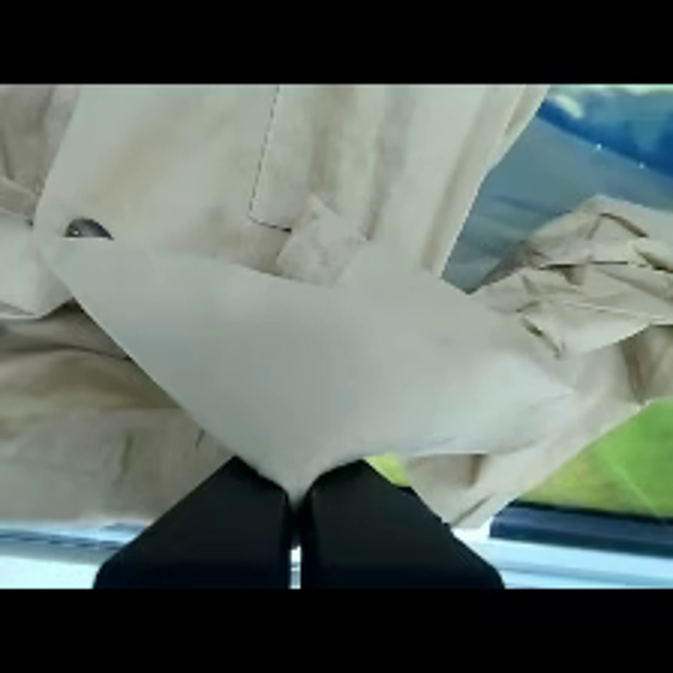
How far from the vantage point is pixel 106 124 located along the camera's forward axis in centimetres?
31.5

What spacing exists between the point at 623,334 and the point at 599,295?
0.023m

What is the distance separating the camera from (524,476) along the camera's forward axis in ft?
1.323

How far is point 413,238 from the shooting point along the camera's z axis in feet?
1.174

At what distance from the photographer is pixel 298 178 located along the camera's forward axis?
346 mm

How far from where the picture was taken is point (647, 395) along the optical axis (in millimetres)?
373

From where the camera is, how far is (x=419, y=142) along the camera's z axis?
33.8 cm

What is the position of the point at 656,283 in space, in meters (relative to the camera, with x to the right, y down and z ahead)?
(0.189, -0.046, 0.358)

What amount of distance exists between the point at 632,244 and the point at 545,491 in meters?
0.148

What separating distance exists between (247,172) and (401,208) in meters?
0.079

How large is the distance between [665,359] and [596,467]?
0.078 m

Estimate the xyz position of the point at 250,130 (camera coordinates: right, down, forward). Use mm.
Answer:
(-20, -118, 336)

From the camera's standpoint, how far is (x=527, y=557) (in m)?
0.421

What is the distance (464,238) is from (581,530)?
19.2cm

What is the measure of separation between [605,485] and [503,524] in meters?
0.063

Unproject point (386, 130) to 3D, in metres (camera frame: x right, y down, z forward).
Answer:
(0.046, -0.119, 0.338)

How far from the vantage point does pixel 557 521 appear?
0.414 m

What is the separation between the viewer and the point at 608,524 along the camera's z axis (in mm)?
414
